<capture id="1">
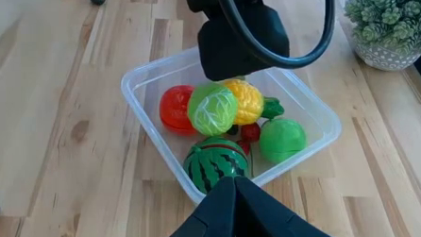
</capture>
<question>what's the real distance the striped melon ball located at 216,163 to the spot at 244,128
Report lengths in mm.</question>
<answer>101</answer>
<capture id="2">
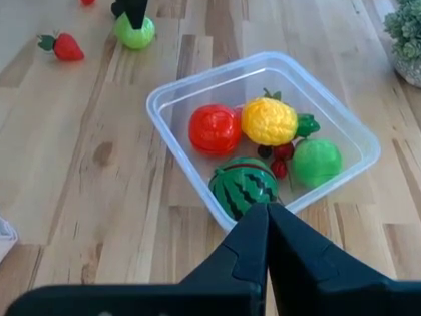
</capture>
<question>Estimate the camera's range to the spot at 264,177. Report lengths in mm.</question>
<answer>281</answer>
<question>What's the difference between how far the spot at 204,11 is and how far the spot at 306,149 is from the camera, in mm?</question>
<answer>233</answer>
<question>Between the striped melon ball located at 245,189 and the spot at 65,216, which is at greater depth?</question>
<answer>spot at 65,216</answer>
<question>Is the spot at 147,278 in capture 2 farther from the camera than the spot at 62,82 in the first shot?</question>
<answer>No.</answer>
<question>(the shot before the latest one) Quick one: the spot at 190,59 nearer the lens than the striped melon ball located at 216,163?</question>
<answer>No.</answer>
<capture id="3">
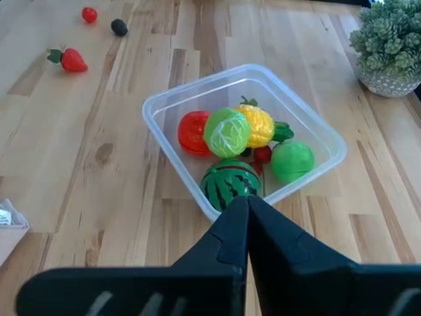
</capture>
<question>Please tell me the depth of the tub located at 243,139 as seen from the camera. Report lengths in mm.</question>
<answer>296</answer>
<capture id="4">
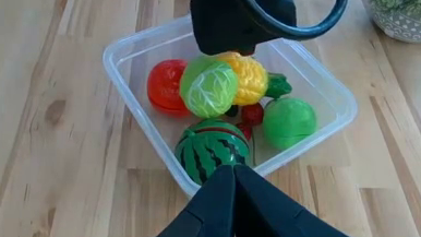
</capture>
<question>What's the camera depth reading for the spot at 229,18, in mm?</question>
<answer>240</answer>
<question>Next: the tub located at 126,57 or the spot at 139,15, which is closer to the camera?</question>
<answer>tub located at 126,57</answer>
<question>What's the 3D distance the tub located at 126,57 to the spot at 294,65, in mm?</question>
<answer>169</answer>
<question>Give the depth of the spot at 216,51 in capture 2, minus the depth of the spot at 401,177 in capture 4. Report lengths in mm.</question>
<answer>132</answer>
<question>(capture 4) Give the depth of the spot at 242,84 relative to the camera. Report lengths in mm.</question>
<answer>331</answer>
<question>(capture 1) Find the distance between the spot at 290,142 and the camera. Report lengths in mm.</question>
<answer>321</answer>
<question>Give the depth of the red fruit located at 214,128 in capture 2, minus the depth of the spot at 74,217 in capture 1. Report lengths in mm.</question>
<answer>50</answer>
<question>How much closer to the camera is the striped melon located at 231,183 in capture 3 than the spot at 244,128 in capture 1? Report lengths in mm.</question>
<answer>88</answer>
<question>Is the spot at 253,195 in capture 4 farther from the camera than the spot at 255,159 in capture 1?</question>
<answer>No.</answer>
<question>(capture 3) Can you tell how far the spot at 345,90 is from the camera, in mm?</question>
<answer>488</answer>
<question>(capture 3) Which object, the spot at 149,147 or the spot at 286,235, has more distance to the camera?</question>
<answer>spot at 149,147</answer>
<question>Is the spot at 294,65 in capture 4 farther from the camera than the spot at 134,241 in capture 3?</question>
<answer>Yes.</answer>
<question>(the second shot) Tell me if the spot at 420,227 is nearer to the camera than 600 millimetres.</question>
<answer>Yes.</answer>
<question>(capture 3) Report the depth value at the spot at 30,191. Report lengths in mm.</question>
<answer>324</answer>
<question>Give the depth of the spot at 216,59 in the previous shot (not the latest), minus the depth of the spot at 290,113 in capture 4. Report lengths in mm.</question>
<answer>177</answer>
